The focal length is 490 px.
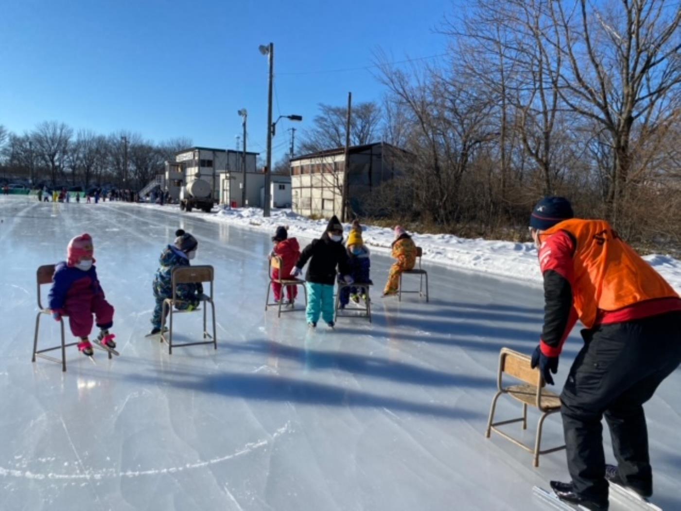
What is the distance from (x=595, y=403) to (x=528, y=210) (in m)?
17.0

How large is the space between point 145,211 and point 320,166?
14670 millimetres

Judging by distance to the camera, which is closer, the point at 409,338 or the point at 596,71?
the point at 409,338

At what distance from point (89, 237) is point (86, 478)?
2.40 m

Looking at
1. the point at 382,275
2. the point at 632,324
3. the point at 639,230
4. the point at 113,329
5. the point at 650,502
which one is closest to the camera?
the point at 632,324

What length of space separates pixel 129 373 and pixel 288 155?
74.3 m

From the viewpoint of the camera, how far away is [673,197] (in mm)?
11609

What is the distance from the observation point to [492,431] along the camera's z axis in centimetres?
340

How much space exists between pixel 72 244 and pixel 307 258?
2.57 m

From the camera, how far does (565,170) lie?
17.0 meters

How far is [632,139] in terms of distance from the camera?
13.6 m

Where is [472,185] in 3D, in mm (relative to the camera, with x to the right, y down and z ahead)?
(5523, -2944, 20453)

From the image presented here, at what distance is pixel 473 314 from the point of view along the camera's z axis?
7008 millimetres

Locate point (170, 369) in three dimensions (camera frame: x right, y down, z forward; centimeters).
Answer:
(-156, 104, 450)

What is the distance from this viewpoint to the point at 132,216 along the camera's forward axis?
2834 cm

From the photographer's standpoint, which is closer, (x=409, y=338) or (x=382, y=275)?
(x=409, y=338)

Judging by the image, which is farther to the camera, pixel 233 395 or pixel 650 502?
pixel 233 395

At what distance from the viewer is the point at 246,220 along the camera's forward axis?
87.8 feet

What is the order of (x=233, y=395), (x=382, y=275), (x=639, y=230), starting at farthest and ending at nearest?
(x=639, y=230) → (x=382, y=275) → (x=233, y=395)

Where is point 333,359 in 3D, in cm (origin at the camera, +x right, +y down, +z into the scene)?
(-7, 103, 487)

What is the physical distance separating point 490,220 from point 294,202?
17.2 m

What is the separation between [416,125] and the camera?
21.7 metres

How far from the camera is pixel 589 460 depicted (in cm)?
243
